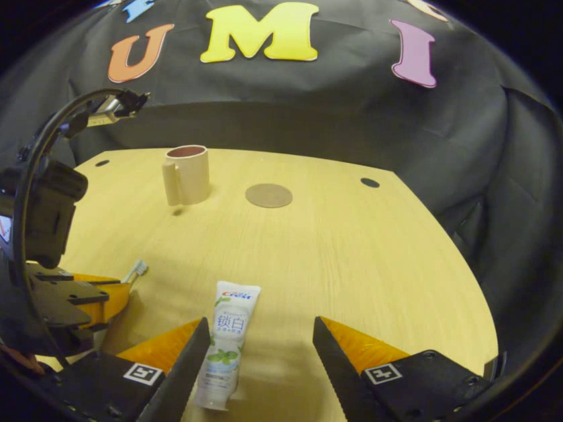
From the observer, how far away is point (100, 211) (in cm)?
30.5

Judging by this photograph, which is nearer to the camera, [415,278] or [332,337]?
[332,337]

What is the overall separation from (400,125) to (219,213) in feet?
1.940

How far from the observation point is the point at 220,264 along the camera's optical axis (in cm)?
25.1

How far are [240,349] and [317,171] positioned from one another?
495 millimetres

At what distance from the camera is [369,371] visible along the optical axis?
0.061m

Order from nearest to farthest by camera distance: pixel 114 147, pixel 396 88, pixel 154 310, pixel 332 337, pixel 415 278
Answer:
pixel 332 337 < pixel 154 310 < pixel 415 278 < pixel 396 88 < pixel 114 147

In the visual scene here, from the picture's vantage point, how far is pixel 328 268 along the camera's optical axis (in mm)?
268

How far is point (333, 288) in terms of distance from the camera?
240 mm

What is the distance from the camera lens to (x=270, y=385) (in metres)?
0.129

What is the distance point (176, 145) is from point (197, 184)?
0.407m

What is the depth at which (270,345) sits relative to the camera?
0.549 feet

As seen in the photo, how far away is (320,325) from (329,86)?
62.2 centimetres

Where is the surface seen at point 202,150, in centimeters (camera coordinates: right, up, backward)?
(-14.2, 12.8, -36.0)

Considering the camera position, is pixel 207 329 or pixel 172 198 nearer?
pixel 207 329

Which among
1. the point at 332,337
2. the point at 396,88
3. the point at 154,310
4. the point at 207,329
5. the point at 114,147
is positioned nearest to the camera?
the point at 332,337

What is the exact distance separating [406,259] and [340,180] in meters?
0.287

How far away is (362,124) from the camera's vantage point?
559 mm

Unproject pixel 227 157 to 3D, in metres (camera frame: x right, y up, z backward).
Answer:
(-0.149, 0.173, -0.574)

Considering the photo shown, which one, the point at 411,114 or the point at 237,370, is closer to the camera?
the point at 237,370

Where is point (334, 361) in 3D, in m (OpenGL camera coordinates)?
(0.033, -0.094, -0.090)

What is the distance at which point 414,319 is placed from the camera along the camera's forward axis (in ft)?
0.662

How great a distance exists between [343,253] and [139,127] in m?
0.773
